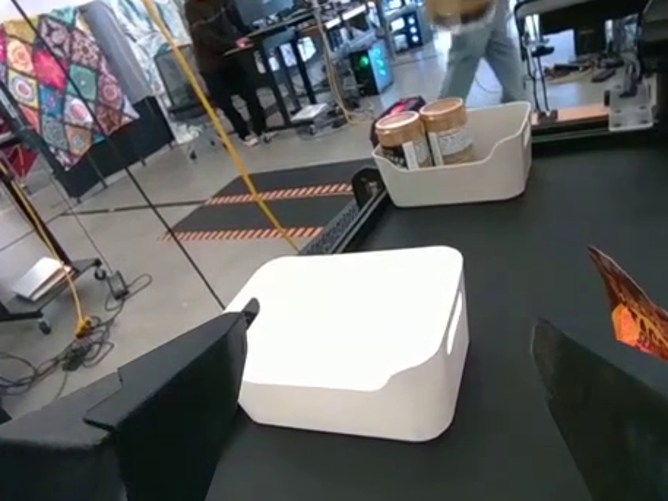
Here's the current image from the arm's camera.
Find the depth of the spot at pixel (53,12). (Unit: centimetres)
449.5 cm.

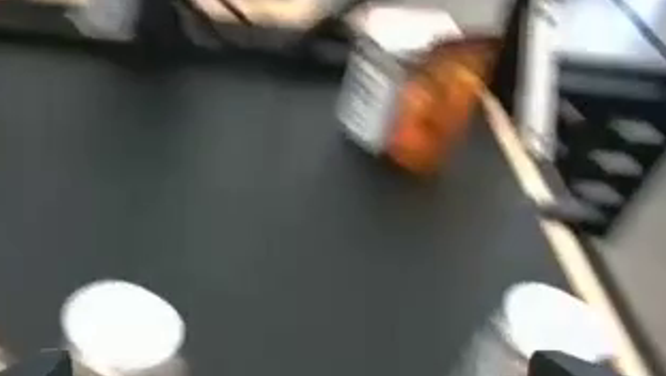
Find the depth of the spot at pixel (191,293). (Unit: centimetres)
45.6 cm.

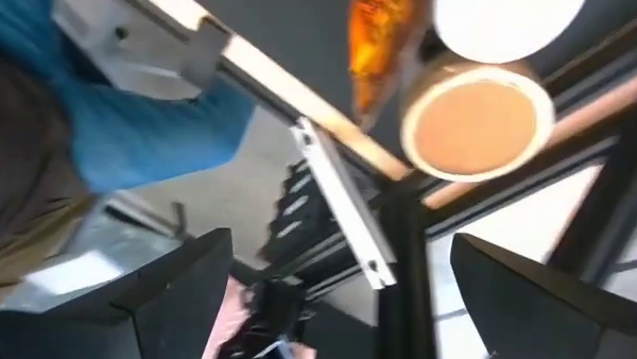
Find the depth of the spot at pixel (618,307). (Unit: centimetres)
6.2 cm.

